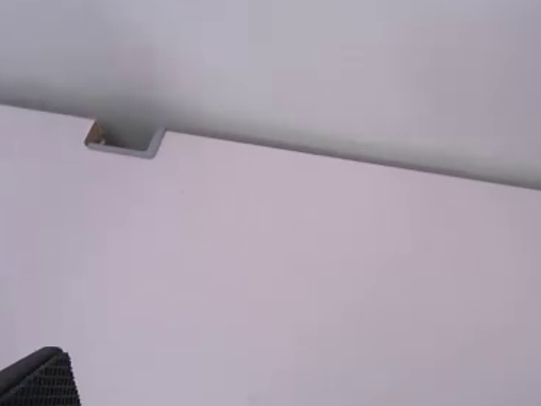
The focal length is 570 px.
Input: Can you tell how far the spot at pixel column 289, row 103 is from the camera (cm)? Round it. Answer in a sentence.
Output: Along the camera's viewing axis, the spot at pixel column 289, row 103 is 48 centimetres out.
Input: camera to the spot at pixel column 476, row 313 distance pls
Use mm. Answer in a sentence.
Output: From the lens, the spot at pixel column 476, row 313 is about 415 millimetres away.
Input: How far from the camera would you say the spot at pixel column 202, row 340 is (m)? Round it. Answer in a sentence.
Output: The spot at pixel column 202, row 340 is at a depth of 0.42 metres.
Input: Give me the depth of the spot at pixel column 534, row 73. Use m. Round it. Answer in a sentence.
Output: The distance from the camera to the spot at pixel column 534, row 73 is 0.39 metres.
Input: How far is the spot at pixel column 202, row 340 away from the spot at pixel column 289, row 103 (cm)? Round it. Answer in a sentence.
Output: The segment joining the spot at pixel column 202, row 340 and the spot at pixel column 289, row 103 has a length of 20 centimetres.
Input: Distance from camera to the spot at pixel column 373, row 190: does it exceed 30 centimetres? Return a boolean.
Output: true
